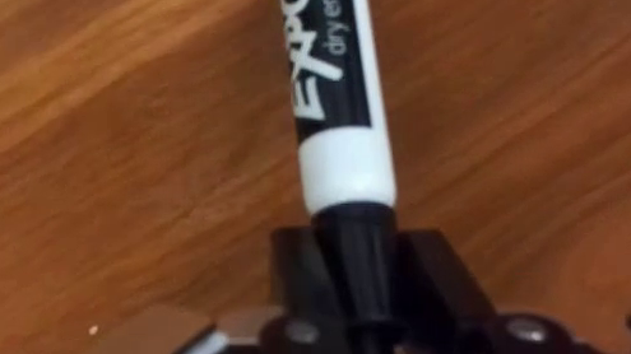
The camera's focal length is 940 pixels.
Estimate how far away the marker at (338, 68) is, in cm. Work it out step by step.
True size ≈ 1.6 cm
Opposite edges: (291, 75), (377, 63)
Size in pixels = √((377 − 291)² + (75 − 63)²) = 87 px
Distance = focal length × true size ÷ size in pixels = 940 × 1.6 ÷ 87 = 17.3 cm
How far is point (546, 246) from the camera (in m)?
0.245
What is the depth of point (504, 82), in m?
0.230
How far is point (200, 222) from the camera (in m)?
0.246
